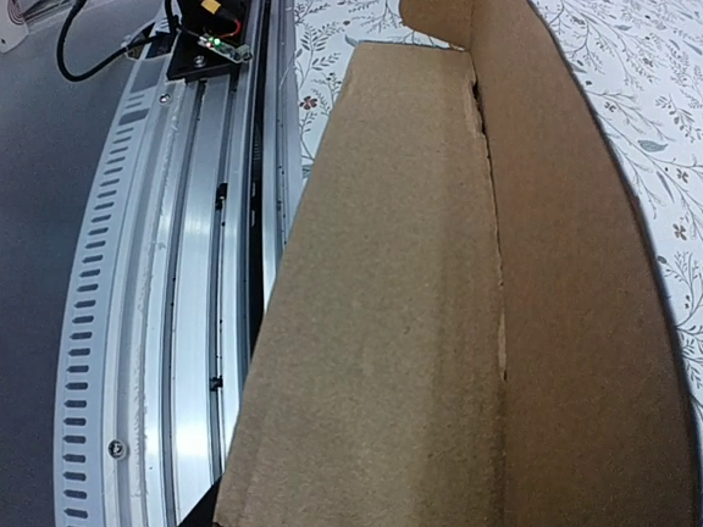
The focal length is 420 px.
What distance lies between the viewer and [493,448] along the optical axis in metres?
0.066

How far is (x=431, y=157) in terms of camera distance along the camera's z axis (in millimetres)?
107

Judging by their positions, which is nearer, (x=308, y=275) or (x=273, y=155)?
(x=308, y=275)

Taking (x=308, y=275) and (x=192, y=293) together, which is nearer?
(x=308, y=275)

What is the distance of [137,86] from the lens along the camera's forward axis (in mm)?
332

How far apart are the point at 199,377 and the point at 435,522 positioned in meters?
0.185

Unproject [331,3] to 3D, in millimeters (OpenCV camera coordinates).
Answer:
(-23, -274, 379)

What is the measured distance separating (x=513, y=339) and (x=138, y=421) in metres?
0.208

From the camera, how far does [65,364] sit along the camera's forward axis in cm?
21.7

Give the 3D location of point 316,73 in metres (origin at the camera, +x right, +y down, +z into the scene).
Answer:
(-0.030, -0.158, 0.322)

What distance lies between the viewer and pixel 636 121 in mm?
289

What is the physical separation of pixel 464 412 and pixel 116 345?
22.4 centimetres

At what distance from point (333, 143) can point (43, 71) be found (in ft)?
1.651

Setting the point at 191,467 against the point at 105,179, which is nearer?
the point at 191,467

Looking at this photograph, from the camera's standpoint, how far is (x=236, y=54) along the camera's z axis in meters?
0.322

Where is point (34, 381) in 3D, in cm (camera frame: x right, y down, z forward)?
(-20.8, 7.8, 21.2)

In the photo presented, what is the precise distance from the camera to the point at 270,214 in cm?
26.6

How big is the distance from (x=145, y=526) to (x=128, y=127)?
0.298 metres

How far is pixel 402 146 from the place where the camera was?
0.361 ft

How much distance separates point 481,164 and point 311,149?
0.194 meters

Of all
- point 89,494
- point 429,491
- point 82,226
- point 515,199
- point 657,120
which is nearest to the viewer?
point 429,491

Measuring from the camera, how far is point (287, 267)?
86 mm

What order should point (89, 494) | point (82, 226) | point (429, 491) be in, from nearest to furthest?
point (429, 491) → point (89, 494) → point (82, 226)
